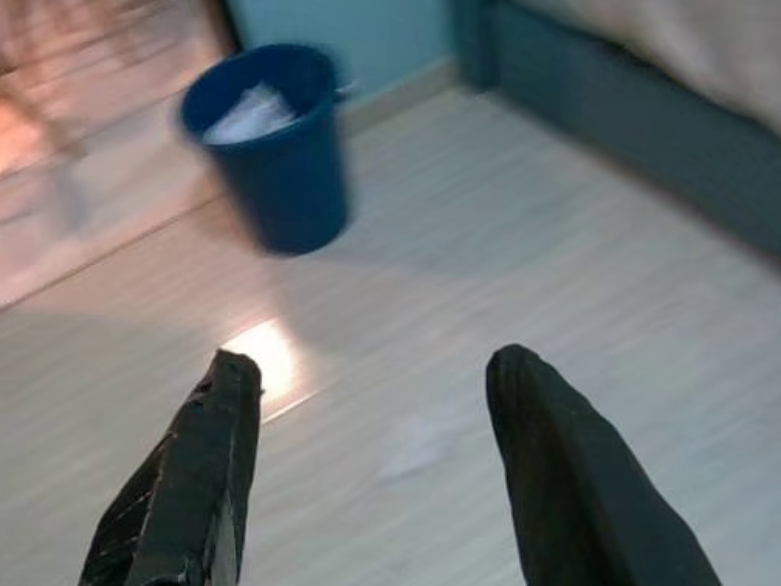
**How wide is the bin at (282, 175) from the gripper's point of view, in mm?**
217 mm.

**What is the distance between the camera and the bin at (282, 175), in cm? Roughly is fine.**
102 cm.

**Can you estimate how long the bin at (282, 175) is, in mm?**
362 mm.

